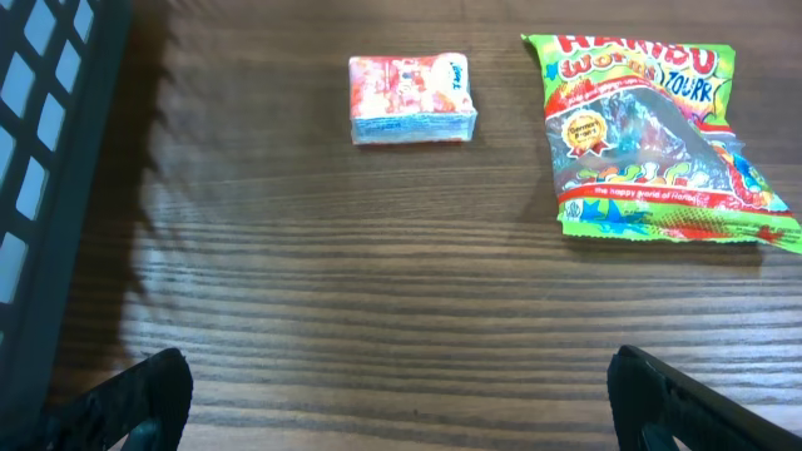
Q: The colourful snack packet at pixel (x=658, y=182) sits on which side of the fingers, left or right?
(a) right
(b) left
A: (a) right
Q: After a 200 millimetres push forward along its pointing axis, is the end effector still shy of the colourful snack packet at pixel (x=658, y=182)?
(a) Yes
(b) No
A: (b) No
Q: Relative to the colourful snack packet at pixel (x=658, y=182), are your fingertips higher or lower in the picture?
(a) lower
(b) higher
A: (a) lower
